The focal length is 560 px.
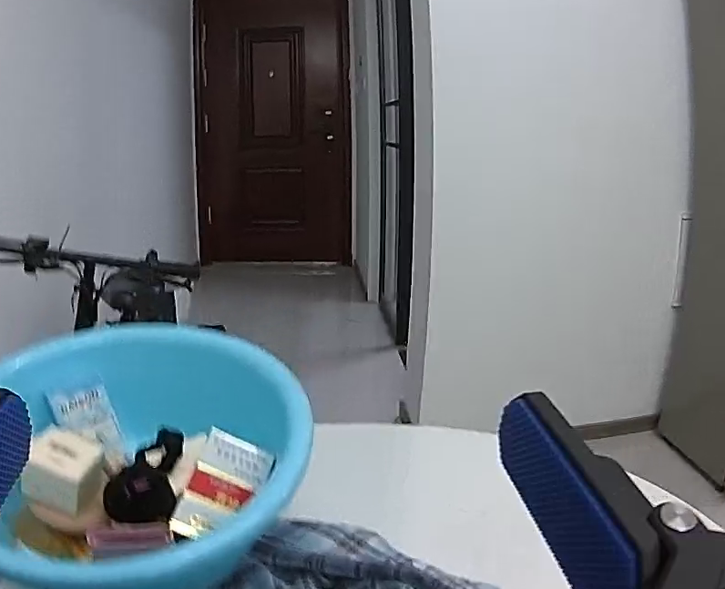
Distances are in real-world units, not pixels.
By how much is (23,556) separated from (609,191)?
179.6 centimetres

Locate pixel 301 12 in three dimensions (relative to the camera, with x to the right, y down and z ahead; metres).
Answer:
(-0.405, -2.142, 3.864)

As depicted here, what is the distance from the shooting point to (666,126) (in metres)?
1.624

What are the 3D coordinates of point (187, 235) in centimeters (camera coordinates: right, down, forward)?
(-127.0, -42.4, 391.3)

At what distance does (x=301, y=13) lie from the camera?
386.6 centimetres

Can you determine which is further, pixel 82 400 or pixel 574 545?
pixel 82 400

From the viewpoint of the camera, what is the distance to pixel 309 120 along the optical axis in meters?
4.116

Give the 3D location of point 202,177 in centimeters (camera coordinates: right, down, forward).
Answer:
(-123.8, -90.6, 416.9)

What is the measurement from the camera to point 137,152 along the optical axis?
265.7 cm

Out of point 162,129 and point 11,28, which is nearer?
point 11,28

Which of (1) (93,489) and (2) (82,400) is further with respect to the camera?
(2) (82,400)

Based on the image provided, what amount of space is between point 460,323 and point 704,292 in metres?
0.867

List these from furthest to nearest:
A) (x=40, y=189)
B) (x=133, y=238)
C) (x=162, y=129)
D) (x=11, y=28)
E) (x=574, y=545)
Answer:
(x=162, y=129)
(x=133, y=238)
(x=40, y=189)
(x=11, y=28)
(x=574, y=545)

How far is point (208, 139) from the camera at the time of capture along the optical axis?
409.0 cm

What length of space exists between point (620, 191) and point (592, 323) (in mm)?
444

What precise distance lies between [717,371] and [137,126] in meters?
2.788

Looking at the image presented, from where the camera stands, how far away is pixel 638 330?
5.984ft

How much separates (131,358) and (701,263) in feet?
5.930

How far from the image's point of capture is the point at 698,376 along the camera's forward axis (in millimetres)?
1677

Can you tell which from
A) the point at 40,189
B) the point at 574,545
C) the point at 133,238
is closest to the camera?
the point at 574,545

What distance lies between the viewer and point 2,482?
87mm

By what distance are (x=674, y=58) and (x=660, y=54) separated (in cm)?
6.1

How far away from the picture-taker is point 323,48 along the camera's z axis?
3.963 meters
